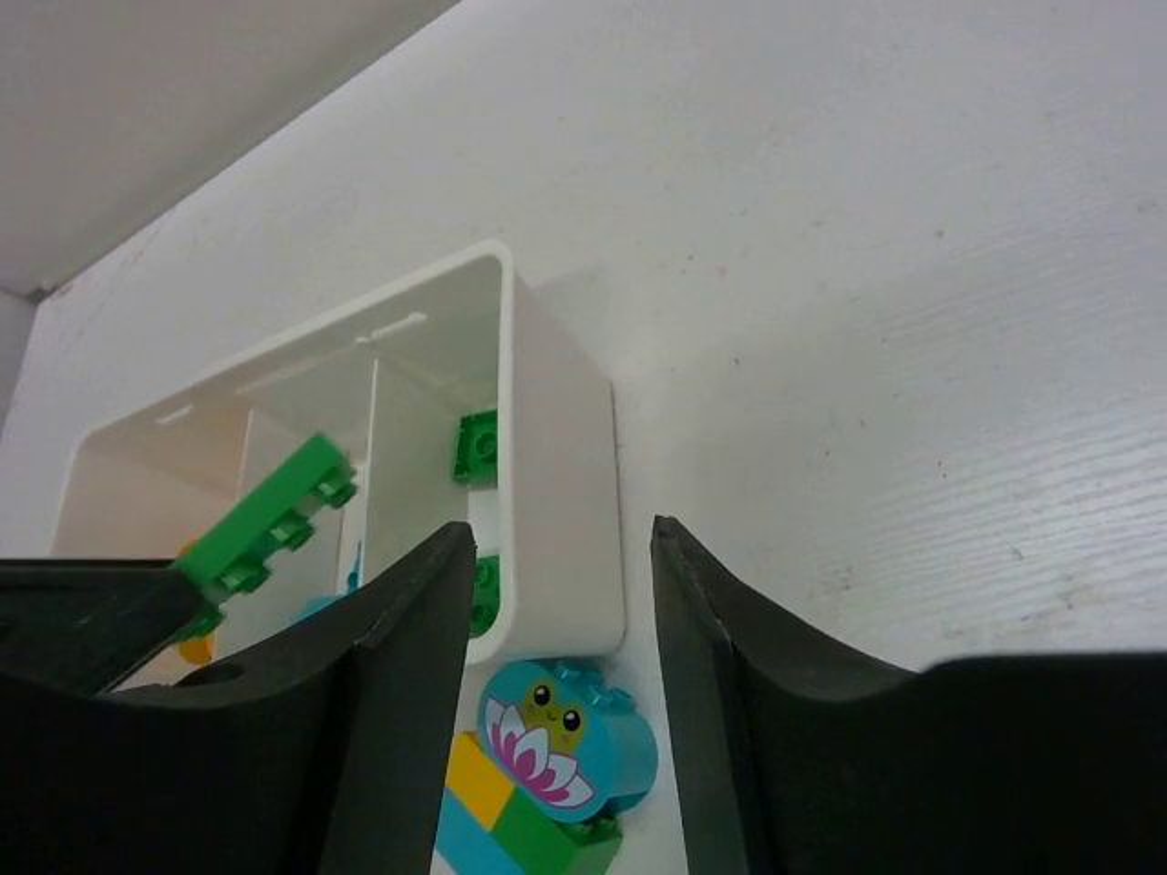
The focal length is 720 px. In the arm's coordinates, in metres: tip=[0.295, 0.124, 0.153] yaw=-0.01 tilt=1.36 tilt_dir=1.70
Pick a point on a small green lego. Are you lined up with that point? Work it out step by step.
Small green lego: pixel (265, 524)
Where the gripper would land, going straight down: (778, 635)
Gap right in the picture ≈ -0.078 m
Gap up in the picture ≈ 0.012 m
Picture right, in the arm's axes = (cos(yaw), sin(yaw)) = (cos(-0.01), sin(-0.01)) = (1.000, -0.010)
Picture up, in the arm's axes = (-sin(yaw), cos(yaw)) = (0.010, 1.000)
Move = gap right × picture right + gap up × picture up = -0.078 × (1.000, -0.010) + 0.012 × (0.010, 1.000) = (-0.078, 0.013) m
New position = tip + move = (0.295, 0.124) + (-0.078, 0.013) = (0.217, 0.137) m
Distance to move = √((-0.078)² + 0.013²) = 0.079 m
Lined up (within 0.02 m)? 0.079 ≥ 0.02, so no
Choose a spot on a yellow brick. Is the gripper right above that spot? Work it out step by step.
Yellow brick: pixel (480, 784)
Where the gripper would land, going straight down: (778, 635)
Gap right in the picture ≈ -0.104 m
Gap up in the picture ≈ -0.046 m
Picture right, in the arm's axes = (cos(yaw), sin(yaw)) = (cos(-0.01), sin(-0.01)) = (1.000, -0.010)
Picture up, in the arm's axes = (-sin(yaw), cos(yaw)) = (0.010, 1.000)
Move = gap right × picture right + gap up × picture up = -0.104 × (1.000, -0.010) + (-0.046) × (0.010, 1.000) = (-0.104, -0.045) m
New position = tip + move = (0.295, 0.124) + (-0.104, -0.045) = (0.191, 0.079) m
Distance to move = √((-0.104)² + (-0.045)²) = 0.113 m
Lined up (within 0.02 m)? 0.113 ≥ 0.02, so no
